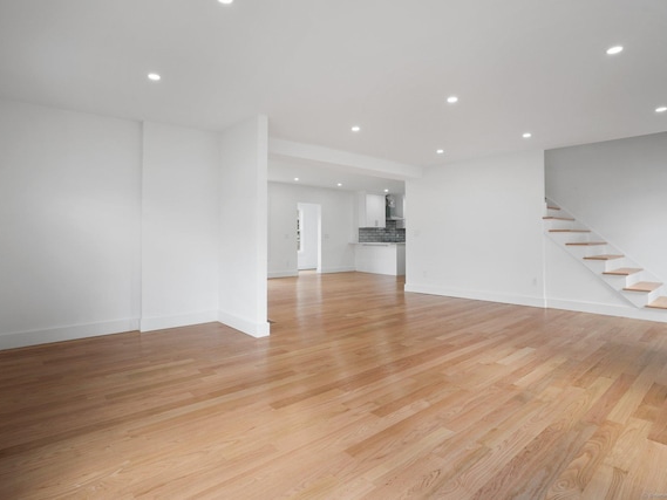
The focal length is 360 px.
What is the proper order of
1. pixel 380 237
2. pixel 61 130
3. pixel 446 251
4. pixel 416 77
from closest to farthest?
pixel 416 77 < pixel 61 130 < pixel 446 251 < pixel 380 237

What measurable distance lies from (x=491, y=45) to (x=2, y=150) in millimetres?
4469

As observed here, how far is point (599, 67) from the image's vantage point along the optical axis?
2.88 metres

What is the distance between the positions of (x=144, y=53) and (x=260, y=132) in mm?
1452

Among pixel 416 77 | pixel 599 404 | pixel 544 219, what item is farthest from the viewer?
pixel 544 219

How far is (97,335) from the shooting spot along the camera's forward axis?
3.98 meters

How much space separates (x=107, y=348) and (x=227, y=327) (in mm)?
1279

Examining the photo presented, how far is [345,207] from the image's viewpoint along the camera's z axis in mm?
11247

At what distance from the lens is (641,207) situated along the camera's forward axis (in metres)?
5.46

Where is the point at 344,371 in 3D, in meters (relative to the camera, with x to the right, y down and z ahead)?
(0.09, 0.99, 2.92)

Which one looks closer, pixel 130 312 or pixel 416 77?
pixel 416 77

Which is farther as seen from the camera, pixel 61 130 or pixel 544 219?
pixel 544 219

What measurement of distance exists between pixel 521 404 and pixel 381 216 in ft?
31.5

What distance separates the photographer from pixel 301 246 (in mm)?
12402

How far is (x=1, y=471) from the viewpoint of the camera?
1.64 metres

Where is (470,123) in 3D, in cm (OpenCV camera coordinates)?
(163, -150, 429)

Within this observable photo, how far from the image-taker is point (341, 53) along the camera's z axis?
264 cm

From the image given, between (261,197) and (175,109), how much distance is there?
1.28 meters

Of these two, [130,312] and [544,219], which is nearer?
[130,312]

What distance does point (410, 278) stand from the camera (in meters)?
7.38

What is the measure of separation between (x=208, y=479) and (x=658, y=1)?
3.48 m

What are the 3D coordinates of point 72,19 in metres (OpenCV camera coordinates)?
(-1.62, -1.43, 2.21)

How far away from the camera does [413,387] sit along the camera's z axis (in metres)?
2.60
